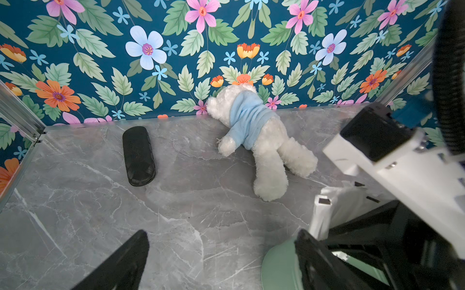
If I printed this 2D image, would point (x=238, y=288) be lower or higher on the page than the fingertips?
Lower.
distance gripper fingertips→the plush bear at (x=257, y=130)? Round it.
Approximately 30 cm.
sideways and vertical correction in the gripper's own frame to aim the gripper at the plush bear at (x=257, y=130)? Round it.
Right 7 cm; down 5 cm.
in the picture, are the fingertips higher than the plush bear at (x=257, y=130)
No.
